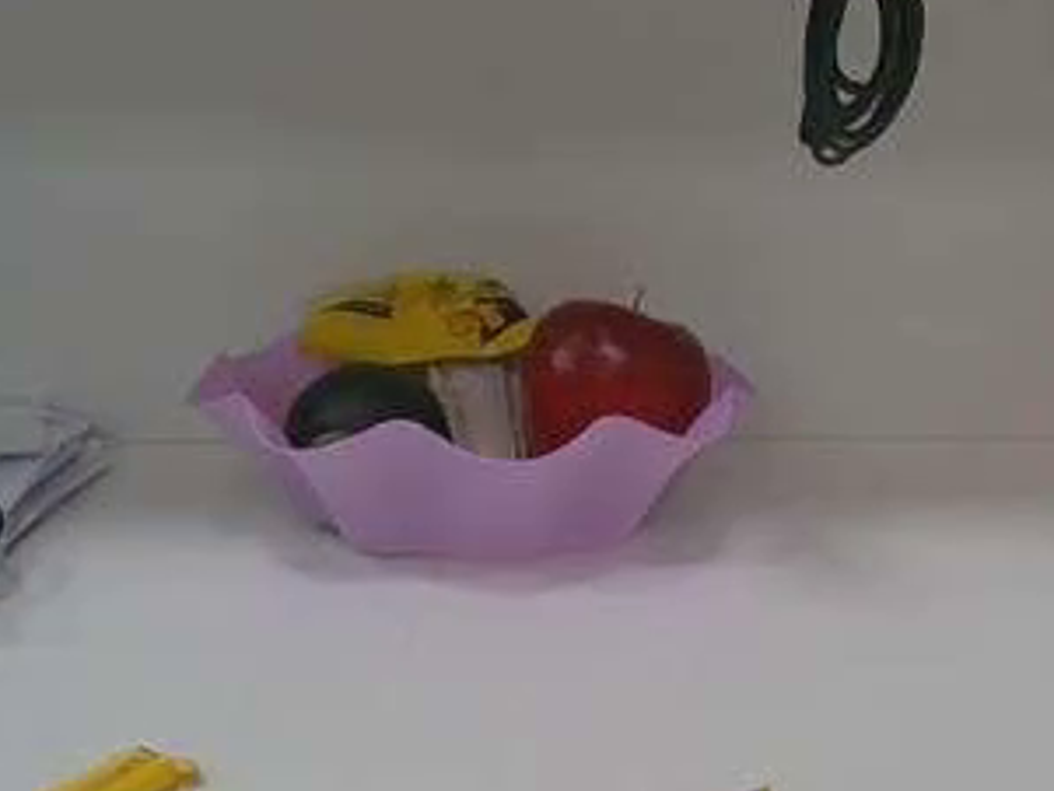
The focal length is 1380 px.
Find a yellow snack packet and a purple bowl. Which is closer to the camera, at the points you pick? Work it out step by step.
Yellow snack packet: pixel (411, 316), depth ≈ 54.5 cm
Purple bowl: pixel (397, 484), depth ≈ 46.5 cm
Depths: 46.5 < 54.5
Answer: purple bowl
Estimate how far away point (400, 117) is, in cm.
60.7
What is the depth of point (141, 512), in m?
0.546
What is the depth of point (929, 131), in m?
0.649
